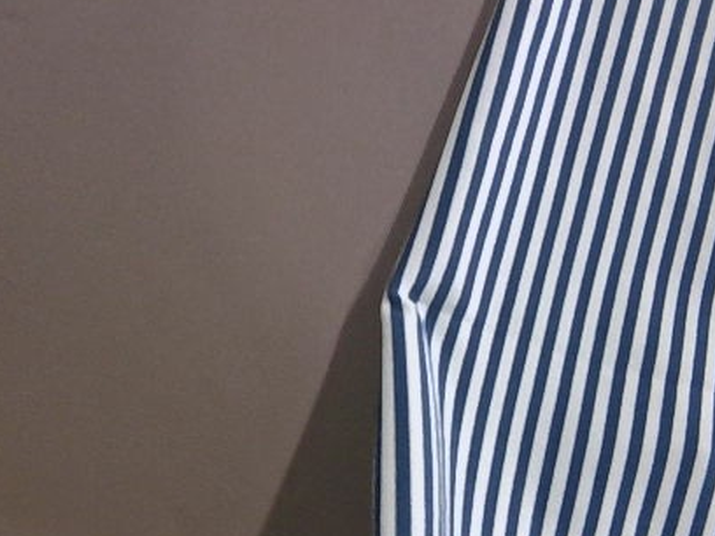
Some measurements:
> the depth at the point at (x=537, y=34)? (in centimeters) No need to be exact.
22 centimeters.
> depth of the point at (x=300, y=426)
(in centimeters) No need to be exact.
20 centimeters.
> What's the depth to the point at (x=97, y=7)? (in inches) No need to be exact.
8 inches.
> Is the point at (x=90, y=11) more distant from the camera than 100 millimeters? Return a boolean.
True
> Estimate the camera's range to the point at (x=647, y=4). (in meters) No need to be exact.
0.22 meters.
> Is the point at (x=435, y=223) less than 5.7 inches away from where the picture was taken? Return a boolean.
False
